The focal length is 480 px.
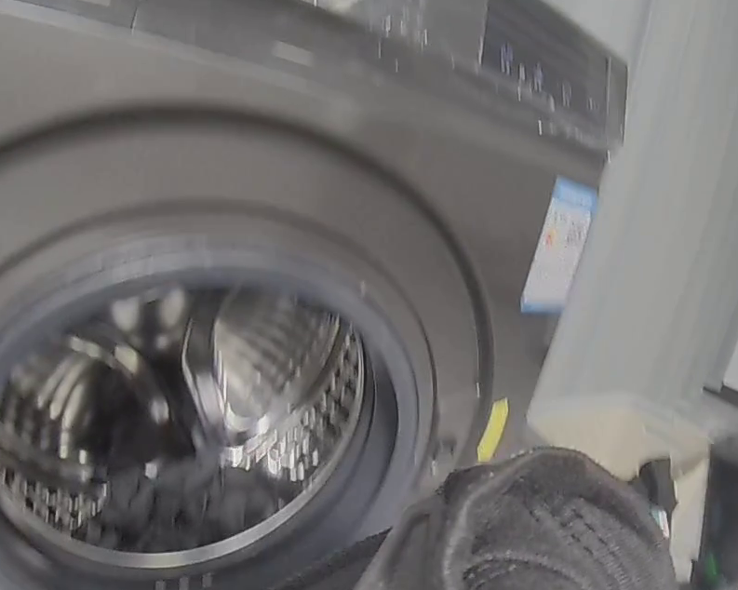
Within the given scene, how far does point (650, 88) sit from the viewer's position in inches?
41.12

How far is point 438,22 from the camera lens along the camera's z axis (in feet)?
0.83

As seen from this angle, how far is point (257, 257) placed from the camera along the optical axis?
0.875 feet

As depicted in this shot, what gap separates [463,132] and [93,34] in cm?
21.6

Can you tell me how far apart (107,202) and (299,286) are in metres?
0.11

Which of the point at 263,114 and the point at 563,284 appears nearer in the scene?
the point at 263,114

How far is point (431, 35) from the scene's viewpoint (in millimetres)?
253

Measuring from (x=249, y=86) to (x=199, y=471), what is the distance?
398 millimetres

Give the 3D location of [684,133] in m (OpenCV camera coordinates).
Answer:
(0.926, -0.472, 1.188)

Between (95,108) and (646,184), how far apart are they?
132.6 cm

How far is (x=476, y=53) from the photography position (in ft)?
0.89

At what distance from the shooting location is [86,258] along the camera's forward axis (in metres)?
0.22

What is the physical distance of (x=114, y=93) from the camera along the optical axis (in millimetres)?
198

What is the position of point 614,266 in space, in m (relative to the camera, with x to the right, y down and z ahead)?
(0.671, -0.071, 1.218)

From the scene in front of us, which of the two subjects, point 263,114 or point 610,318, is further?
point 610,318

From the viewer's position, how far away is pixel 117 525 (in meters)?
0.43

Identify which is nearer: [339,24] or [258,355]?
[339,24]
